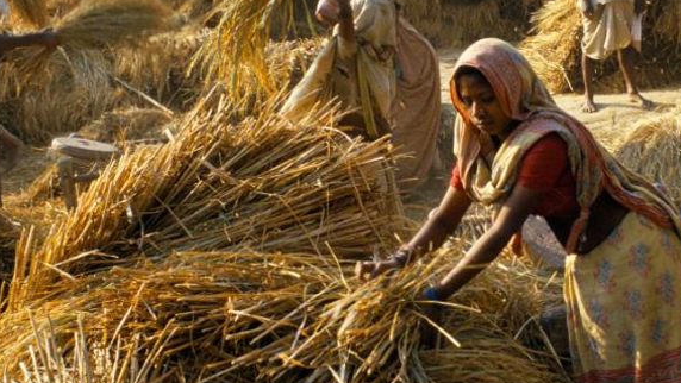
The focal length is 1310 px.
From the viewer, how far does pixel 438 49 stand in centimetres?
1345

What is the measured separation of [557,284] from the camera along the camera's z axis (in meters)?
4.08

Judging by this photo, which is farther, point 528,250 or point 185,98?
point 185,98

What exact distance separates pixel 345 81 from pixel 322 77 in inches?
4.5

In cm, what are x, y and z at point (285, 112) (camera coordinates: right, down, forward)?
(-18, -26, 425)

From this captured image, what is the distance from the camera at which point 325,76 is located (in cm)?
576

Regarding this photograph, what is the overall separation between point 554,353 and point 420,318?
1.94ft

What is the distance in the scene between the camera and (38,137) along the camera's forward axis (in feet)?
33.0

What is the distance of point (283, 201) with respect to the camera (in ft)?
12.0

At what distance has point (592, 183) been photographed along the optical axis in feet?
10.2

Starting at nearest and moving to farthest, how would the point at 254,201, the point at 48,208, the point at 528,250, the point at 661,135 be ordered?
the point at 254,201
the point at 528,250
the point at 48,208
the point at 661,135

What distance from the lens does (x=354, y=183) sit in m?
3.75

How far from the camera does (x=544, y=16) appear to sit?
36.8 feet

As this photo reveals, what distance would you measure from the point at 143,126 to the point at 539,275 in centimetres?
567

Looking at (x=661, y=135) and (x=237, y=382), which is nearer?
(x=237, y=382)

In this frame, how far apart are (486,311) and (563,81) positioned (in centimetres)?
709

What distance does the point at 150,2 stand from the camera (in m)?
6.44

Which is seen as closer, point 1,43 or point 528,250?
point 528,250

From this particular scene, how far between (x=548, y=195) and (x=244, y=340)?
81cm

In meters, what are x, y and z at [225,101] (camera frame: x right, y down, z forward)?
(-0.36, -0.28, 4.10)

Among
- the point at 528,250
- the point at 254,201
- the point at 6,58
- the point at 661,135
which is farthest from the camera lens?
the point at 6,58

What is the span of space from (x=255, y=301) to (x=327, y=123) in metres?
1.02

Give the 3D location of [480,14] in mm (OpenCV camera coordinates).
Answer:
(1428, -1805, 13301)
